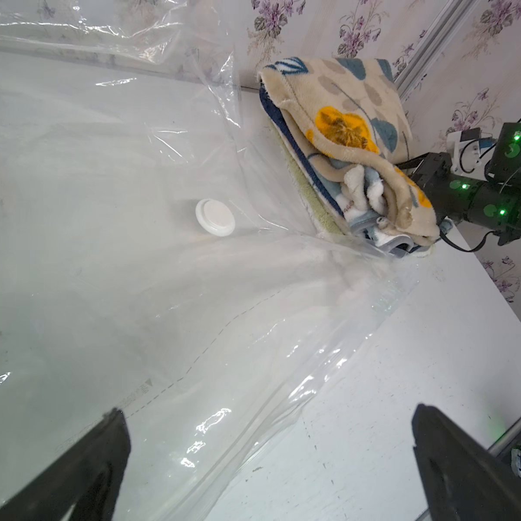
**Question:** Along the direction of approach, how far does the vacuum bag near (44,234) lie ahead of the tips? Reply in plain English.
**Answer:** Roughly 22.9 cm ahead of the tips.

**Question:** Is the vacuum bag near (44,234) left or right of the robot hand? Reply in plain English.
**Answer:** From what I can see, left.

